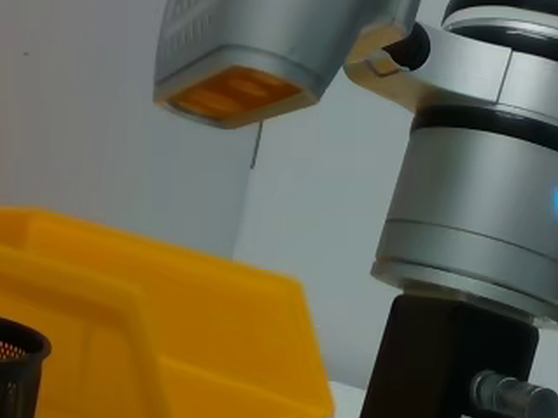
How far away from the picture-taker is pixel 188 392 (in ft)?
1.848

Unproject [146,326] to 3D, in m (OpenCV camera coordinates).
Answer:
(-0.053, 0.047, 0.428)

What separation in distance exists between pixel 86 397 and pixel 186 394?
0.123 m

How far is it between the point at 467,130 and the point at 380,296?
22.90 inches

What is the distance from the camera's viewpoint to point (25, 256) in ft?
1.507

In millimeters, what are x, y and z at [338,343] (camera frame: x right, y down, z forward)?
(51, 115, 904)

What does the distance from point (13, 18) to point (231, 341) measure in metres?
0.233

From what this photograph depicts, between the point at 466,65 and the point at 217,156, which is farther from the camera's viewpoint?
the point at 217,156

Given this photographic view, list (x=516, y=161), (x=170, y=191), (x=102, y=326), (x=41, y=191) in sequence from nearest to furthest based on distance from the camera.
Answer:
(x=516, y=161) → (x=102, y=326) → (x=41, y=191) → (x=170, y=191)

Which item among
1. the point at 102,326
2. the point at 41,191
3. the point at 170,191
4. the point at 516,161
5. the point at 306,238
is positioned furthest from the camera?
the point at 306,238

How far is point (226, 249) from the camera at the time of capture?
92.8 cm

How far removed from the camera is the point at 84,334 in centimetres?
44.5

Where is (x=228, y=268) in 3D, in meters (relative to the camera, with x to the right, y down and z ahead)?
(-0.027, 0.031, 0.561)

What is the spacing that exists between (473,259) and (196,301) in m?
0.279

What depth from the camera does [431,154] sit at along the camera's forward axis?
325 millimetres

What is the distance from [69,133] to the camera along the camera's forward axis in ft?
2.287

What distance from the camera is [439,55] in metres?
0.318

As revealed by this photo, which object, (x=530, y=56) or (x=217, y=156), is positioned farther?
(x=217, y=156)

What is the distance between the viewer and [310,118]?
916mm

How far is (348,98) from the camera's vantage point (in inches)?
35.55

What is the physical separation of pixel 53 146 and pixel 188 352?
0.190 meters

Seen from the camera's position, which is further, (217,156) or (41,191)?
(217,156)

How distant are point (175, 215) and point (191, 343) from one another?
28.3 cm
